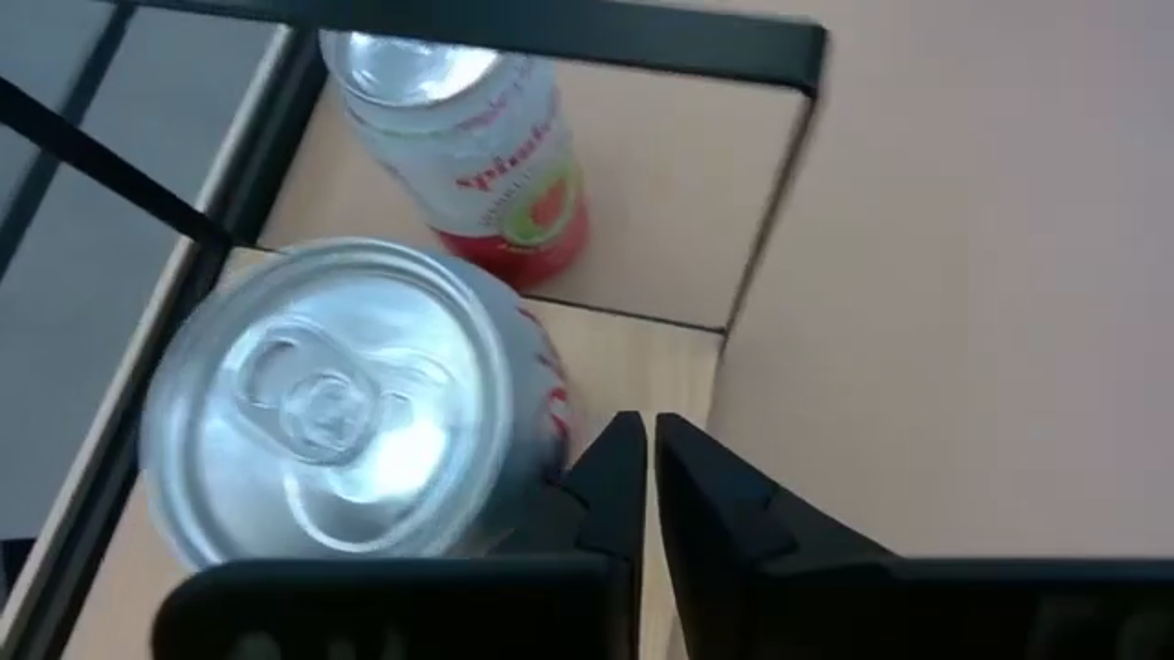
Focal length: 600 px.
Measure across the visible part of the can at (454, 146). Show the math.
Physical size: about 5.4 cm
Endpoints: (393, 171), (559, 106)
Size in pixels = sqrt((559 - 393)^2 + (171 - 106)^2) = 178 px
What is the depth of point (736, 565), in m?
0.061
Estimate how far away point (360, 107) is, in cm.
16.2
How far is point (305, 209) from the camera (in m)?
0.297
